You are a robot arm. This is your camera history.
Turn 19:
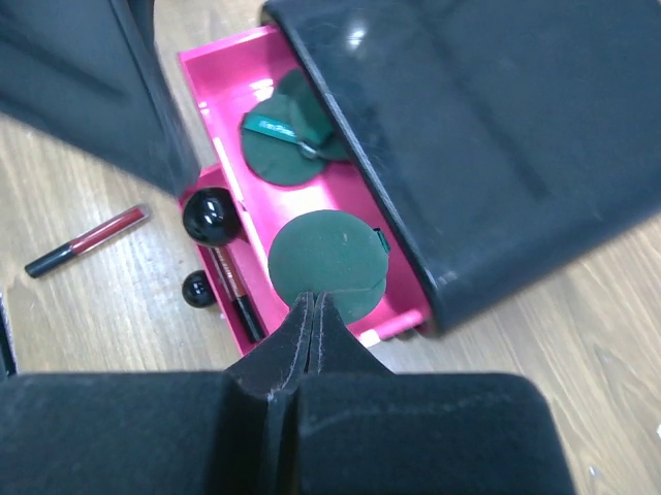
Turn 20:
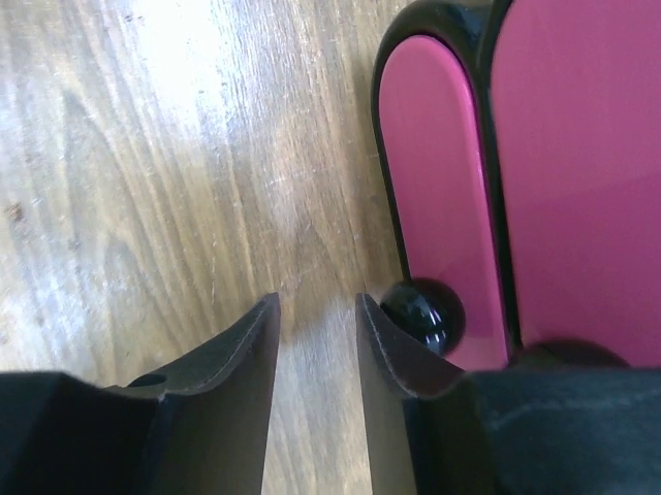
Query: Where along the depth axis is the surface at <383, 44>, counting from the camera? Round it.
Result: 13 centimeters.
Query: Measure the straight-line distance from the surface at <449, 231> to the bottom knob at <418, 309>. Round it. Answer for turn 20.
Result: 3 centimeters.
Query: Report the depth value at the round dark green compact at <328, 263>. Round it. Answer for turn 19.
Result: 14 centimeters.
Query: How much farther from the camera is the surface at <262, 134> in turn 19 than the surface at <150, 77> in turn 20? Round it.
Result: 9 centimeters.
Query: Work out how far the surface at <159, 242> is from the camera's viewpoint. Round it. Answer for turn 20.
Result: 14 centimeters.
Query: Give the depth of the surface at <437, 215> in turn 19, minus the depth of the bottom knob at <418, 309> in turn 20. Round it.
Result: 4 centimeters.
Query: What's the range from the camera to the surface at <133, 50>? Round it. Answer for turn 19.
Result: 13 centimeters.
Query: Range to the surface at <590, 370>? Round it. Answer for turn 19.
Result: 35 centimeters.
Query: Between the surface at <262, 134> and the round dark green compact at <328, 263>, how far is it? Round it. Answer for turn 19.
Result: 11 centimeters.
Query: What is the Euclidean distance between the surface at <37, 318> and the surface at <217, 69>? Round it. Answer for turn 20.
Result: 10 centimeters.
